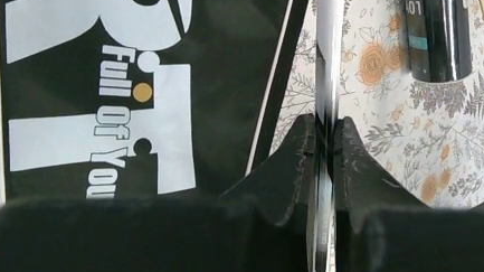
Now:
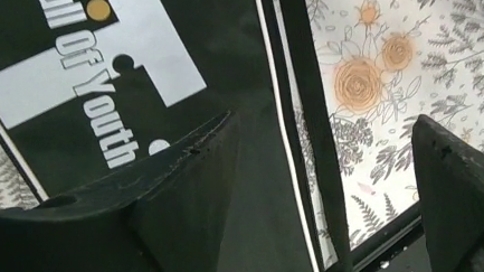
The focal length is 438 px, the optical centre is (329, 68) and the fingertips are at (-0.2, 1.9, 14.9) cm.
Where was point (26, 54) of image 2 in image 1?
[69, 111]
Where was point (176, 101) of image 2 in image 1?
[167, 191]
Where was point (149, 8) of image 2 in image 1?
[180, 105]
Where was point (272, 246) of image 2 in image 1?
out of view
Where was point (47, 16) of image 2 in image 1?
[101, 83]
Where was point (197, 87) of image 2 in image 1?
[188, 185]
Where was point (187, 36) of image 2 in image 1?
[196, 139]
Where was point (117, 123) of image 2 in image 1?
[110, 195]
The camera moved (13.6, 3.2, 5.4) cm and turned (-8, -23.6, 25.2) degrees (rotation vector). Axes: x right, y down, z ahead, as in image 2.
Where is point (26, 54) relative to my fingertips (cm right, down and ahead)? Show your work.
Same point in image 1: (69, 111)
Lens distortion: small
Without the rotation = (69, 111) rotated by (8, 23.6, -25.2) degrees = (295, 105)
Parallax in x = 295 - 26 = 269 px
Pixels from centre = 295 - 329 = -34 px
Depth = (focal length * move right - pixels from centre * move ahead) / parallax = (438 * 13.6 - (-34) * 5.4) / 269 = (5956.8 - (-183.6)) / 269 = 6140.4 / 269 = 22.8 cm
Right of the camera ≈ -16.0 cm
Down from the camera ≈ -0.7 cm
From the fingertips = (right, down, depth) - fingertips = (-16.0, -0.7, 22.8) - (-0.2, 1.9, 14.9) = (-15.8, -2.6, 7.9) cm
Between the fingers? no
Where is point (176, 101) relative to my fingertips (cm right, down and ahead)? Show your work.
Same point in image 1: (167, 191)
Lens distortion: small
Without the rotation = (167, 191) rotated by (8, 23.6, -25.2) degrees = (400, 140)
Parallax in x = 400 - 176 = 224 px
Pixels from centre = 400 - 329 = 71 px
Depth = (focal length * move right - pixels from centre * move ahead) / parallax = (438 * 13.6 - 71 * 5.4) / 224 = (5956.8 - 383.4) / 224 = 5573.4 / 224 = 24.9 cm
Right of the camera = (x - centre x) * depth / focal length = (176 - 329) * 24.9 / 438 = -8.7 cm
Down from the camera = (y - centre y) * depth / focal length = (101 - 68) * 24.9 / 438 = 1.9 cm
From the fingertips = (right, down, depth) - fingertips = (-8.7, 1.9, 24.9) - (-0.2, 1.9, 14.9) = (-8.5, 0.0, 10.0) cm
Between the fingers? no
